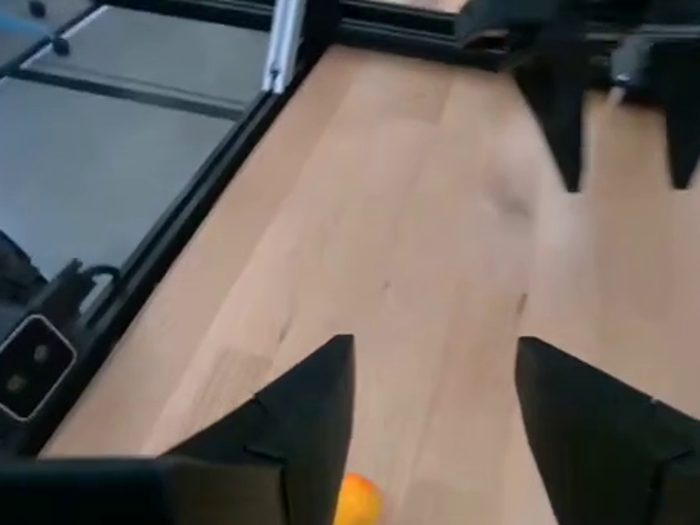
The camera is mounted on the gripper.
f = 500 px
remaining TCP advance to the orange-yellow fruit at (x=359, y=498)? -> 7.7 cm
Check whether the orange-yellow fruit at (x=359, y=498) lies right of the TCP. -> nope
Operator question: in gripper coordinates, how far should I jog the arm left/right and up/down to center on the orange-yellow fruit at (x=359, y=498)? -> 2.6 cm to the left, then 11.6 cm down
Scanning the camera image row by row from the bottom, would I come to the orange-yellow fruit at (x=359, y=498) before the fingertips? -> yep
